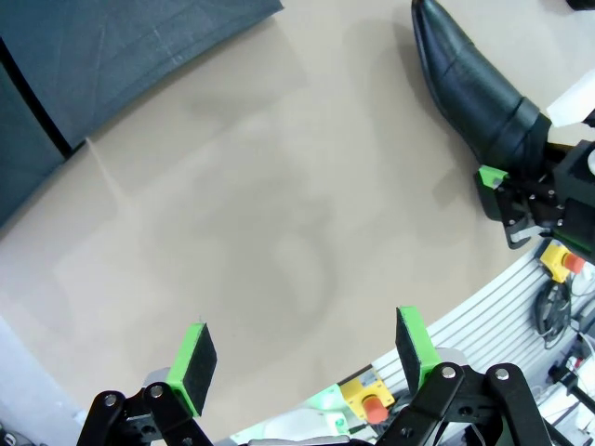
Operator: need distance the matte black stand at 139,38 to pixel 509,357
(in mm)
Robot: approx 884mm
Operator: Which of pixel 509,357 and the matte black stand at 139,38 is the camera farther from?
Robot: pixel 509,357
Operator: I'd like to know the distance between pixel 146,161 and pixel 402,278. (in mm)
Robot: About 311mm.
Operator: need distance pixel 426,228 to pixel 355,260
(in mm)
Robot: 93mm or so.
Operator: distance from camera to pixel 355,260, in mm?
Robot: Roughly 369mm.
